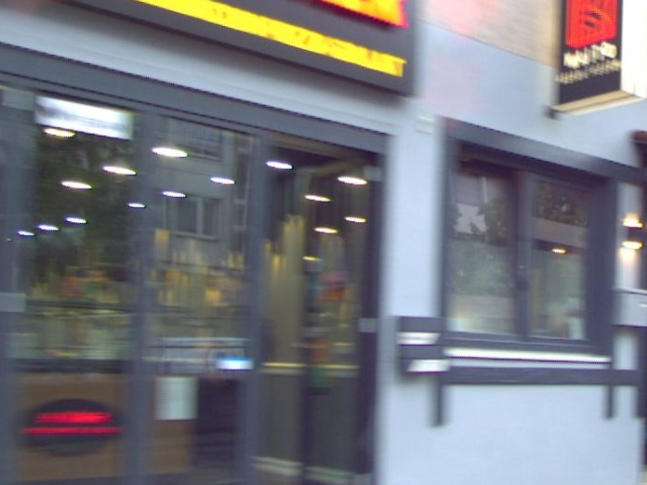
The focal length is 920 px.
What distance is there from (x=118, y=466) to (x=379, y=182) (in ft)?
8.74

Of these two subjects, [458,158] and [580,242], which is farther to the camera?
[580,242]

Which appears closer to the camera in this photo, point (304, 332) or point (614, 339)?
point (304, 332)

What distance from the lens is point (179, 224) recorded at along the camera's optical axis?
32.3 feet

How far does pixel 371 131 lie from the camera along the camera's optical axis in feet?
20.8

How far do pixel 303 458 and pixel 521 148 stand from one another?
2824 millimetres

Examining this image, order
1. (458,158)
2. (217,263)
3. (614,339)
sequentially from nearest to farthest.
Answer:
(458,158) < (614,339) < (217,263)

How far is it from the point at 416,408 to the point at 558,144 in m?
2.44

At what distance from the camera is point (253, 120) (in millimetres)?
5823

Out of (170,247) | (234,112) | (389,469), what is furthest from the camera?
(170,247)

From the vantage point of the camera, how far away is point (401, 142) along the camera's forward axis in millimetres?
6453

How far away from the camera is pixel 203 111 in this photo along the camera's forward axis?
5.58 meters

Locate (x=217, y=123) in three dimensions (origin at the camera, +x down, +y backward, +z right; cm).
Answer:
(-67, -567, -61)

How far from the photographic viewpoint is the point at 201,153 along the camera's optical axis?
7.75 meters

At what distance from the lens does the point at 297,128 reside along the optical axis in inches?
237

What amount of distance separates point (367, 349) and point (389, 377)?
0.23 m

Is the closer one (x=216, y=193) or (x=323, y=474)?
(x=323, y=474)

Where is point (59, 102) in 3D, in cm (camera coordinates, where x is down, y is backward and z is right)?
(-71, -521, -140)

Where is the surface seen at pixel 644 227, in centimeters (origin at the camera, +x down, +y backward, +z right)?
(-14, -793, 283)

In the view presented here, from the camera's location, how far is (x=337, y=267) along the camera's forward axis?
7.50m

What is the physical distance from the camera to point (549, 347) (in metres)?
7.25

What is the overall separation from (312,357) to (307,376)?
0.16 m

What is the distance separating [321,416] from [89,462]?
1.95m
